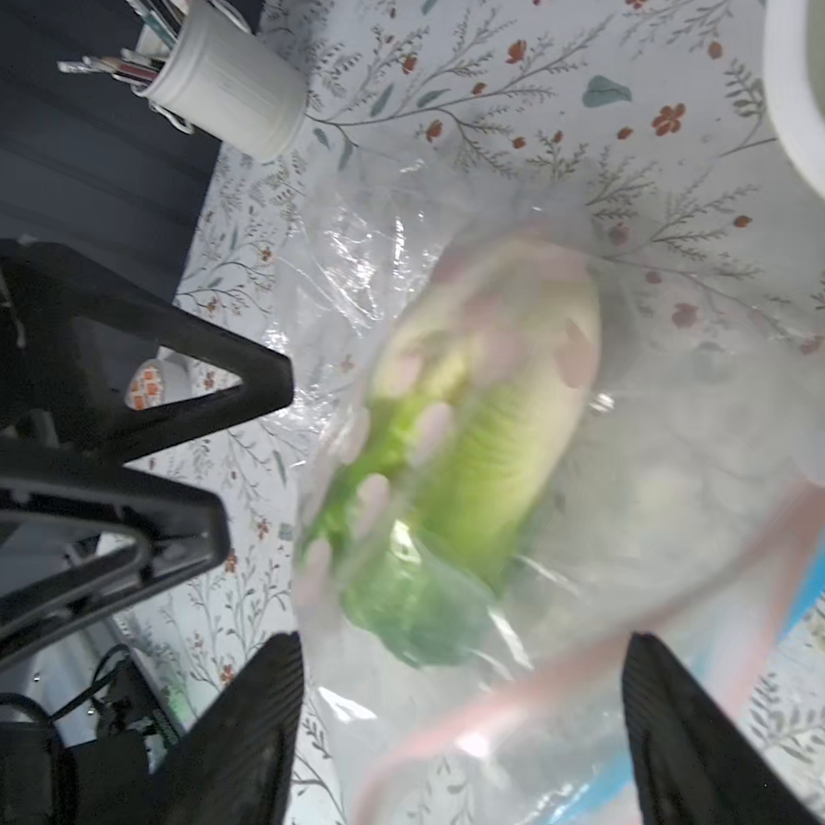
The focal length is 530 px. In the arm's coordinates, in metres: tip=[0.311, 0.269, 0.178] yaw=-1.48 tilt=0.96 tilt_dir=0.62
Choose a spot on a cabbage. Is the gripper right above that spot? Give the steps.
Cabbage: pixel (483, 376)
Where the gripper would land: (698, 603)
Error right in the image ≈ -0.046 m
Error up in the image ≈ 0.078 m
Image right, in the arm's axes = (cos(yaw), sin(yaw)) = (cos(-1.48), sin(-1.48)) = (0.091, -0.996)
Image up, in the arm's axes = (-sin(yaw), cos(yaw)) = (0.996, 0.091)
Move = error right · image right + error up · image up = -0.046 · (0.091, -0.996) + 0.078 · (0.996, 0.091) = (0.074, 0.053) m
Target = tip + move = (0.311, 0.269) + (0.074, 0.053) = (0.385, 0.322) m
Length of the move = √(0.074² + 0.053²) = 0.091 m
Lined up (within 0.02 m)? 0.091 ≥ 0.02, so no
